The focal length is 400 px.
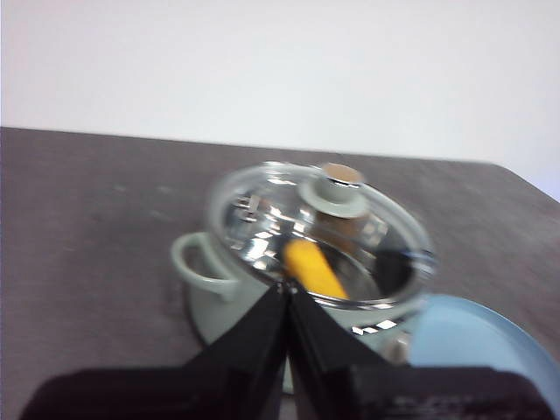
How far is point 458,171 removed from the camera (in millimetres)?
1022

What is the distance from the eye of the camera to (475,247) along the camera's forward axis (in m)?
0.711

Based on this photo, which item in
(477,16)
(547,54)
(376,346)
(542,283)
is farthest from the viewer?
(547,54)

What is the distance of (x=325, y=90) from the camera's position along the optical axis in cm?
86.5

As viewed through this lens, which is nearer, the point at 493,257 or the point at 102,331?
the point at 102,331

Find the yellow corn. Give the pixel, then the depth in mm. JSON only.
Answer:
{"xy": [312, 267], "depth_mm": 436}

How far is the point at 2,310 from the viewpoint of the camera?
395 millimetres

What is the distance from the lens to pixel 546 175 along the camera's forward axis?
1.285 m

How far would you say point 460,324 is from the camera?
52.0 cm

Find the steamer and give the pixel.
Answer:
(262, 289)

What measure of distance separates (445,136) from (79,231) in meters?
0.898

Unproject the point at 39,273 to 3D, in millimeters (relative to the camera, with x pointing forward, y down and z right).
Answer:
(445, 70, -275)

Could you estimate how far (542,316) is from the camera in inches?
22.94

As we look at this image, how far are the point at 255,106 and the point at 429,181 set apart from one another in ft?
1.417

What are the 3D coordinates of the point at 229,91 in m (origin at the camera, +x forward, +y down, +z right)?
(0.804, -0.241, -0.115)

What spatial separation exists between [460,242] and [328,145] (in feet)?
1.270

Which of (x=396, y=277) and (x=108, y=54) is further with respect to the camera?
(x=108, y=54)

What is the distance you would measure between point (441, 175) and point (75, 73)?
0.809m

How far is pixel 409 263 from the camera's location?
433mm
